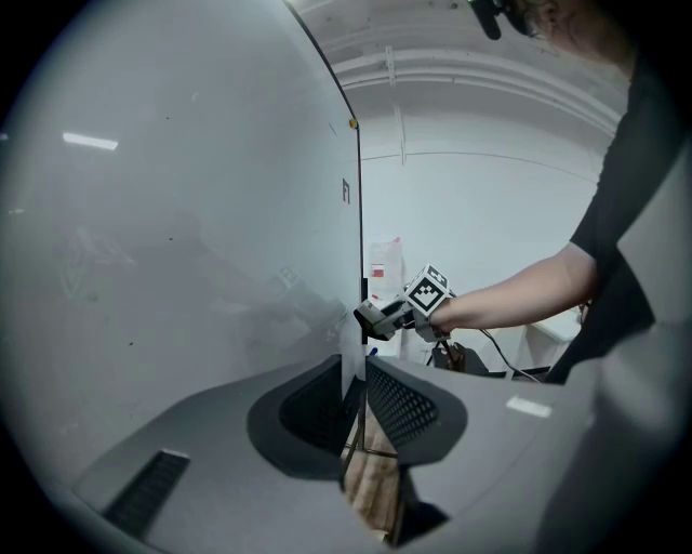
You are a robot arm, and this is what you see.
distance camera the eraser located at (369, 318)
39.4 centimetres from the camera.
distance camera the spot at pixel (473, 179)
110.8 centimetres from the camera.
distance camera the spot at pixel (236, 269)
12.7 centimetres from the camera.
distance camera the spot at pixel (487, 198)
109.0 centimetres from the camera.
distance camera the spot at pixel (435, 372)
7.7 centimetres from the camera.
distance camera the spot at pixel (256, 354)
14.5 centimetres from the camera.
